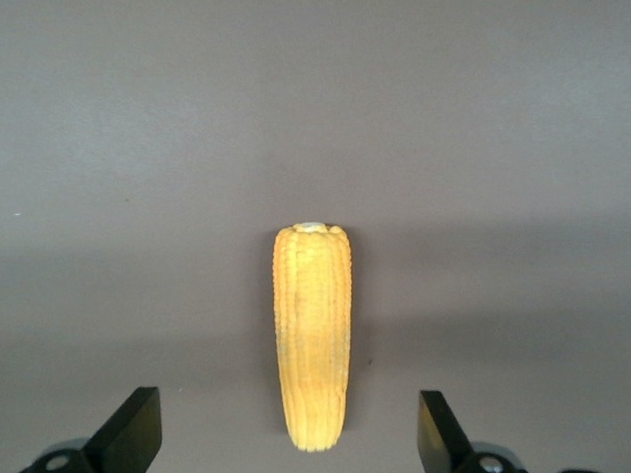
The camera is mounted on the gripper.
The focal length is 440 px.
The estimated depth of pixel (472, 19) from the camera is 29 centimetres.
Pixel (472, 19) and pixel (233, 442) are 35 centimetres apart.
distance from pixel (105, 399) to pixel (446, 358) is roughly 26 centimetres
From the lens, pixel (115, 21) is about 30 centimetres away.
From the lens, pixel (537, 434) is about 33 centimetres away.
